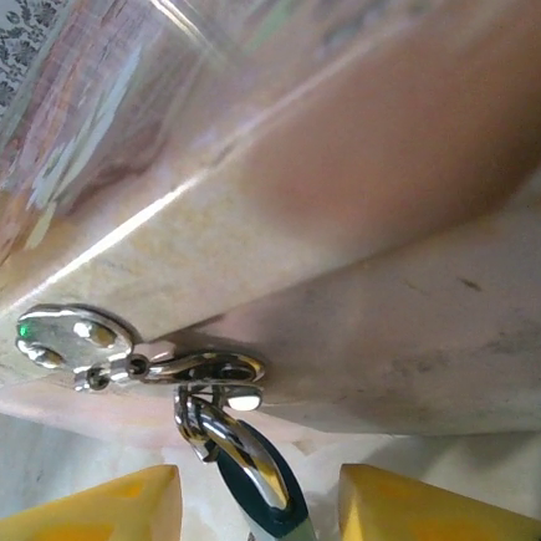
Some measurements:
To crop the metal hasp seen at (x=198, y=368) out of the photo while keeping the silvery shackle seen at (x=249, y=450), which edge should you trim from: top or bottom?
top
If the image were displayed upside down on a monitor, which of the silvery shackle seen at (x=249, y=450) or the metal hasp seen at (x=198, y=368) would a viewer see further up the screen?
the silvery shackle
